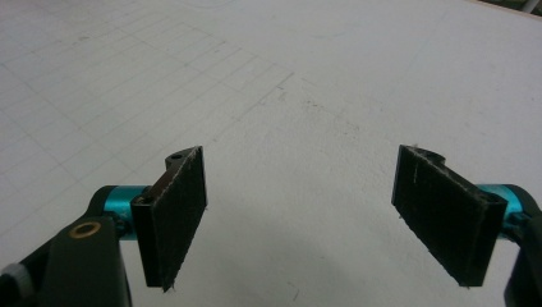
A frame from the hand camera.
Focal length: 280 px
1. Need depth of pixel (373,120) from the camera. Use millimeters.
About 199 mm from the camera.
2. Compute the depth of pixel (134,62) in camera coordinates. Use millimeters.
236 mm, roughly.
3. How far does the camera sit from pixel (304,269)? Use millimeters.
Maybe 133 mm.
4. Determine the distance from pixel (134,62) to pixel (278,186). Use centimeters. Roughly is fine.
Roughly 17 cm.
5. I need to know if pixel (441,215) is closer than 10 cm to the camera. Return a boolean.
True
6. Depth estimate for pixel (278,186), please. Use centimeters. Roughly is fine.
It's roughly 16 cm from the lens.
